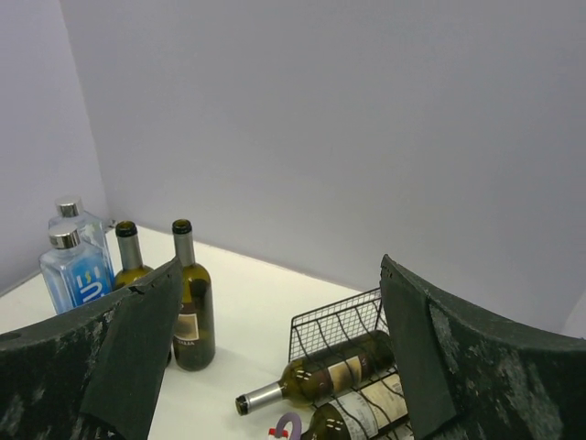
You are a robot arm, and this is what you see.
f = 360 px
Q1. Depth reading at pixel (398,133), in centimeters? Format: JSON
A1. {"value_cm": 67.6}

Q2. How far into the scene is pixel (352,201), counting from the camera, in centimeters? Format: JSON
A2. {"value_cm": 77.7}

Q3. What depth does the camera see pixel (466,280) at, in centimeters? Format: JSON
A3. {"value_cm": 76.3}

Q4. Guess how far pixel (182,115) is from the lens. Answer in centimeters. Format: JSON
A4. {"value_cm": 83.3}

